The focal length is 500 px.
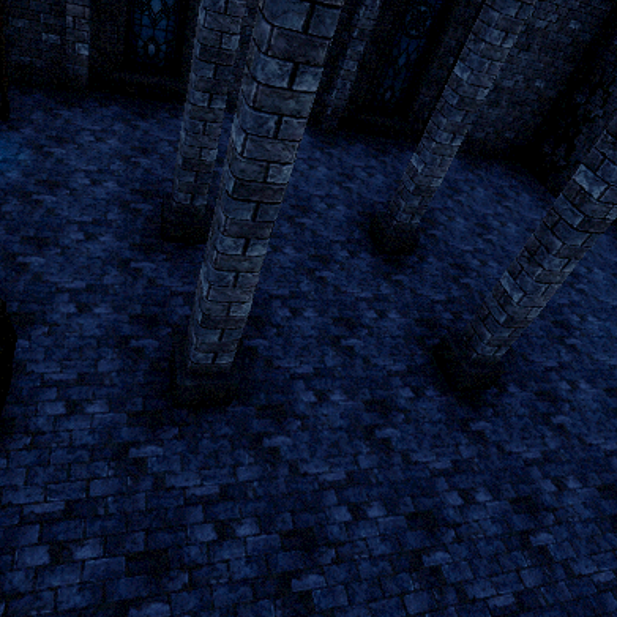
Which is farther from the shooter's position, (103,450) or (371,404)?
(371,404)

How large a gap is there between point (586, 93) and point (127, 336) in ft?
43.5

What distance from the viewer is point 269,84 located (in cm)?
352

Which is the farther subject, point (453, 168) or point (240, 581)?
point (453, 168)

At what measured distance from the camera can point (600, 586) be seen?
20.3 ft

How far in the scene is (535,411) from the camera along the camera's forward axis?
787 cm

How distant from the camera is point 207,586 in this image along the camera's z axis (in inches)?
195

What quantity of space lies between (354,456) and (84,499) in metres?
3.02

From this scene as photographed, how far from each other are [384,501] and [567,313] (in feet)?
20.1

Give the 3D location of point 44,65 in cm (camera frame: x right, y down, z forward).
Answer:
(-551, -509, 995)

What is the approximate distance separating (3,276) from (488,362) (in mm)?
6782

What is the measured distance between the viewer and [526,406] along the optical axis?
25.9 feet

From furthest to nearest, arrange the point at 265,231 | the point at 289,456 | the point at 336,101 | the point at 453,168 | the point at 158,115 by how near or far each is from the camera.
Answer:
the point at 453,168 → the point at 336,101 → the point at 158,115 → the point at 289,456 → the point at 265,231

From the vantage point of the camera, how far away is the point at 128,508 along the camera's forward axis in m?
5.19

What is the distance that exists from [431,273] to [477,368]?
272 cm

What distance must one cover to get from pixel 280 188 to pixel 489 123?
11825mm

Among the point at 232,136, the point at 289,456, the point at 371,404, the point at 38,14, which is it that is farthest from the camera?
the point at 38,14

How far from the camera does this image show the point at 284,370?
697cm

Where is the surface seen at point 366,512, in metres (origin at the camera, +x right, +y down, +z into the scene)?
(0.64, 2.24, 5.94)

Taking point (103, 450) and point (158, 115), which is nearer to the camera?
point (103, 450)

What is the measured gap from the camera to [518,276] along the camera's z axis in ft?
21.3

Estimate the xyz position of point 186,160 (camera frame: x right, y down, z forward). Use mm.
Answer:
(-1770, -2174, 7102)

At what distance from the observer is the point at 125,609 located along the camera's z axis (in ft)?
15.2
